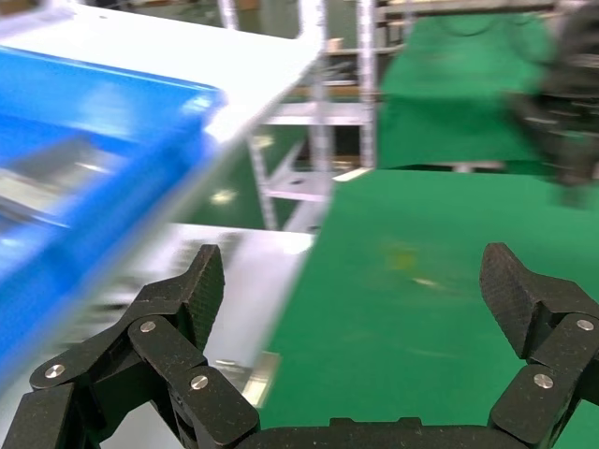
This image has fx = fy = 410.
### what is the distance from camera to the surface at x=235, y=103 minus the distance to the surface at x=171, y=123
~16.5 cm

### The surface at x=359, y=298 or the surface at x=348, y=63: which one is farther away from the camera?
The surface at x=348, y=63

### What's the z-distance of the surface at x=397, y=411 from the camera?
~43.5 cm

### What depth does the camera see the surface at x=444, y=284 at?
~56.8 cm

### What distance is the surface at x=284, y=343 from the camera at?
~52.2 cm

